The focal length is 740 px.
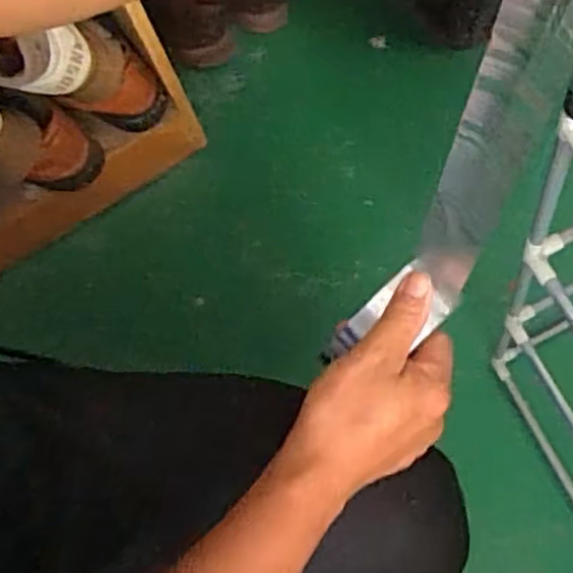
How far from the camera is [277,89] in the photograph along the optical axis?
102.7 centimetres

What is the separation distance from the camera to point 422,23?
96.3 cm

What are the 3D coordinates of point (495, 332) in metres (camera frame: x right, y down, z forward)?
(0.235, 0.052, 0.805)

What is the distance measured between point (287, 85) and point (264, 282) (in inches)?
12.03

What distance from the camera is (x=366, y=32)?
39.77 inches

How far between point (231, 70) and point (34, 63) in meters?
0.345

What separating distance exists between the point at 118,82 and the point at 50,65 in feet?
0.260

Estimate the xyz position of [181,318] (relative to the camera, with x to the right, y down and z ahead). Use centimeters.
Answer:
(-12.0, 3.6, 90.0)

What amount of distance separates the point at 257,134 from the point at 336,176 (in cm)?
13.8

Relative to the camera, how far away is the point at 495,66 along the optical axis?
294mm

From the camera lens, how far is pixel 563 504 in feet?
2.518

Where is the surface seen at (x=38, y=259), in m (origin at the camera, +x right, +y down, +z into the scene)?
(-0.306, -0.037, 0.982)

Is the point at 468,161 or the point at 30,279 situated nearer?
the point at 468,161

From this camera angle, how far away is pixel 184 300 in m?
0.915

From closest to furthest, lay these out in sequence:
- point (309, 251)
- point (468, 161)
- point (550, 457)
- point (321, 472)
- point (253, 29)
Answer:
point (468, 161) < point (321, 472) < point (550, 457) < point (309, 251) < point (253, 29)

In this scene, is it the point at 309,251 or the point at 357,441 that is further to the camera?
the point at 309,251

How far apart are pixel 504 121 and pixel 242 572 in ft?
0.795

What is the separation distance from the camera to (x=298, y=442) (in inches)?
15.92

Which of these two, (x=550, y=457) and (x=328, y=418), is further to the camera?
(x=550, y=457)

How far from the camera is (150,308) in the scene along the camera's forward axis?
3.011 ft

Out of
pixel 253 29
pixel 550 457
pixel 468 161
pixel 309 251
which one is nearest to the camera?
pixel 468 161

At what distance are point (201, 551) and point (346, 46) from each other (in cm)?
80.9

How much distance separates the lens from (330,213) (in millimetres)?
924
